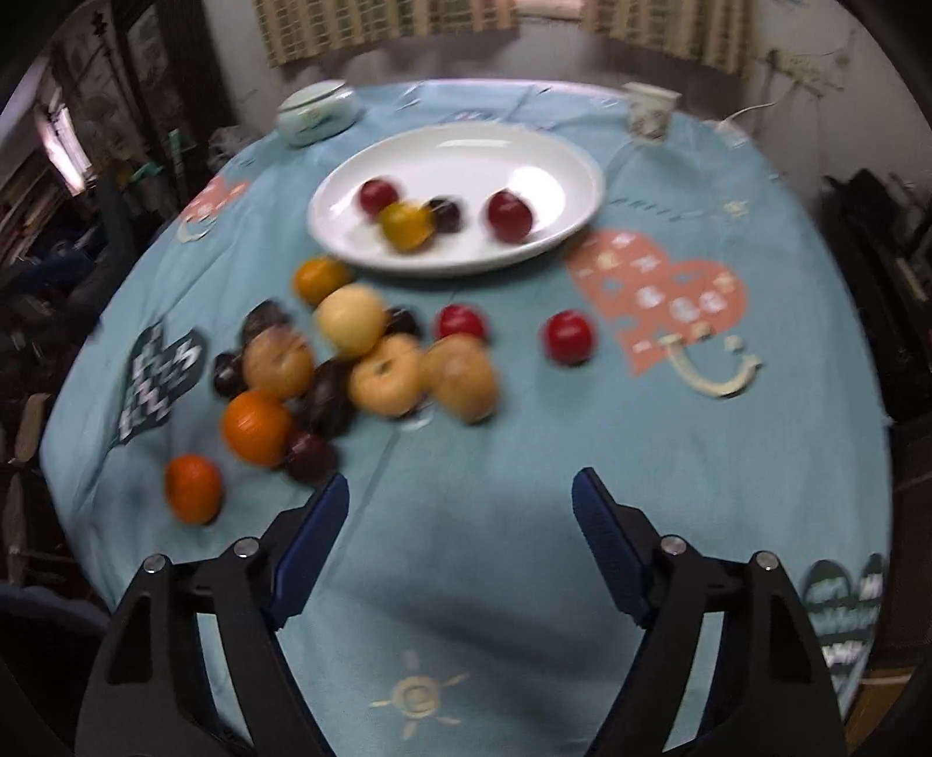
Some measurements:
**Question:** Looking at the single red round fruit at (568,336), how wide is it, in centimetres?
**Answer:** I'd put it at 3.1 centimetres.

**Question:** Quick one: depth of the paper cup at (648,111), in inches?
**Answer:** 12.2 inches from the camera.

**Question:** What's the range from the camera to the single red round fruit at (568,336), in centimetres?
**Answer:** Looks like 19.5 centimetres.

